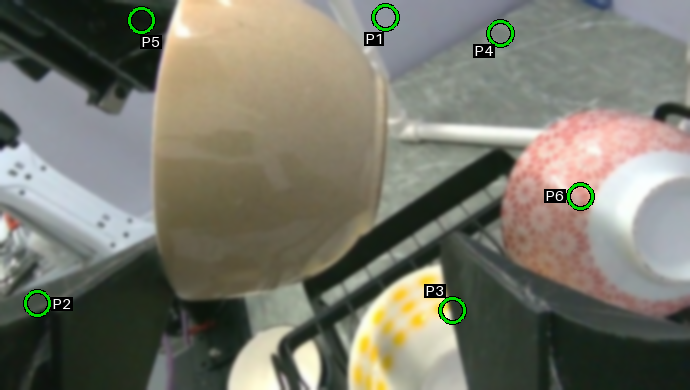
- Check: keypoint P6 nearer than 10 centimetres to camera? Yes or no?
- No.
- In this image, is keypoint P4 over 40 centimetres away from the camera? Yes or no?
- Yes.
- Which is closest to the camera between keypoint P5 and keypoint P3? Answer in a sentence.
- Pretty sure it's keypoint P3.
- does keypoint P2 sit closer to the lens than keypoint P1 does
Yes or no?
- Yes.
